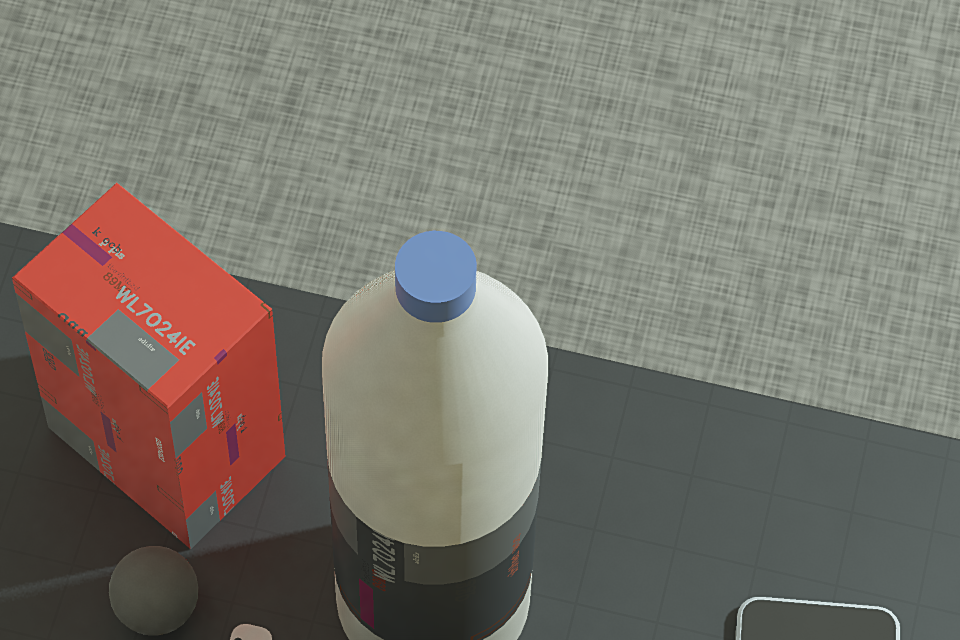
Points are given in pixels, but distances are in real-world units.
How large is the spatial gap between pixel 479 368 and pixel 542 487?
27.9 cm

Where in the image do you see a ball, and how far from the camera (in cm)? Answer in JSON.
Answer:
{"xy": [153, 590], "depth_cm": 138.3}

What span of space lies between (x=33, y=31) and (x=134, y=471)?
4.323 feet

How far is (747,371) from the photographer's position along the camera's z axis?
252.9cm

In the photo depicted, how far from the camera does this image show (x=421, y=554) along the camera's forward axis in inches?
50.21

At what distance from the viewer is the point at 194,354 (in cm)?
131.4

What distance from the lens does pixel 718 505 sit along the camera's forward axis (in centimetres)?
144.8

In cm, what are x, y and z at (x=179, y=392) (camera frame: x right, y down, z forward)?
(-12.5, 3.0, 130.6)

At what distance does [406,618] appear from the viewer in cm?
133.9

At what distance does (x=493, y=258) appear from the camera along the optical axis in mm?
2574

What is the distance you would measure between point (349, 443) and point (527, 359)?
0.253 ft

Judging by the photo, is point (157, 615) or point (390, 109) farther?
point (390, 109)

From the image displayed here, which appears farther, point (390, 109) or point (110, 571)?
point (390, 109)

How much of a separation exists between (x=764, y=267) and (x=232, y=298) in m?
1.29

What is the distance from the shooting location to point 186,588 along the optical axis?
1391 mm

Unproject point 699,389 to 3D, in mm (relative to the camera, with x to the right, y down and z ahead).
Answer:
(103, 33, 1476)

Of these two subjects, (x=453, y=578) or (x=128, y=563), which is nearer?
(x=453, y=578)

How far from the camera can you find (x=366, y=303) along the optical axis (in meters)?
1.20
